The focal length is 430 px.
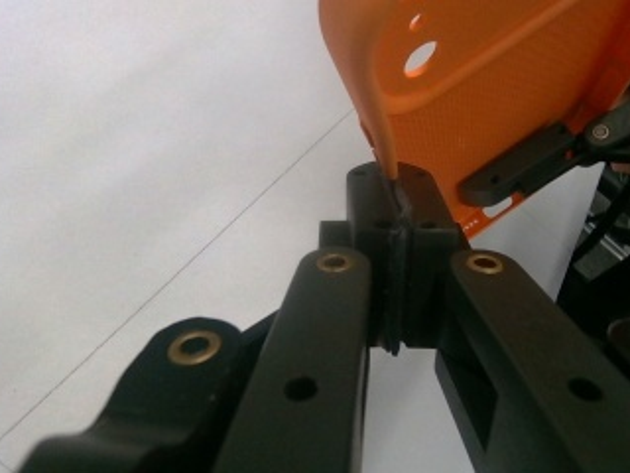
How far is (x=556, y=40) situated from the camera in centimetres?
11.8

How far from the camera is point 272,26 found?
311mm

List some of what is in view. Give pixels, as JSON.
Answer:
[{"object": "case", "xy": [489, 67]}]

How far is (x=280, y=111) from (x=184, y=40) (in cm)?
7.6

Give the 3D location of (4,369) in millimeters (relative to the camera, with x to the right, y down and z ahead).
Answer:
(-127, 55, 188)

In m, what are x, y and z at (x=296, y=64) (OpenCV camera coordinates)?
(-0.013, -0.121, 0.304)

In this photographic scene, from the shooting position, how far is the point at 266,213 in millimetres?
251

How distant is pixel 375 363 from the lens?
0.233 m

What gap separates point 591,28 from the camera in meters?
0.118

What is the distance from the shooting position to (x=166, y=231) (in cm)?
23.0

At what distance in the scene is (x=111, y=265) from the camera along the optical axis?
21.6 cm

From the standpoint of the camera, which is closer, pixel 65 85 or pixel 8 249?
pixel 8 249

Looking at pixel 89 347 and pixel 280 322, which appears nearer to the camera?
pixel 280 322

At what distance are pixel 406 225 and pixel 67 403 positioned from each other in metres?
0.174

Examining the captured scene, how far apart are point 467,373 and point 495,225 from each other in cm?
24.7

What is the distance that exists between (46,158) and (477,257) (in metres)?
0.226

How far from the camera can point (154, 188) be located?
23.8 centimetres
